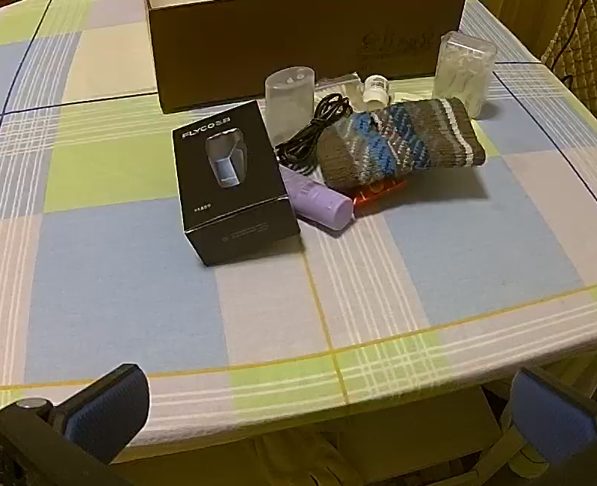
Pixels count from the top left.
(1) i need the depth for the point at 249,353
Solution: 15.0 inches
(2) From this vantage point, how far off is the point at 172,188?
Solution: 19.1 inches
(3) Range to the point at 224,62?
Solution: 21.6 inches
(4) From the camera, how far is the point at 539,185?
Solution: 19.7 inches
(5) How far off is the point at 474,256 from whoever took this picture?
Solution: 17.3 inches
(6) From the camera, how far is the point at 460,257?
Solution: 17.3 inches
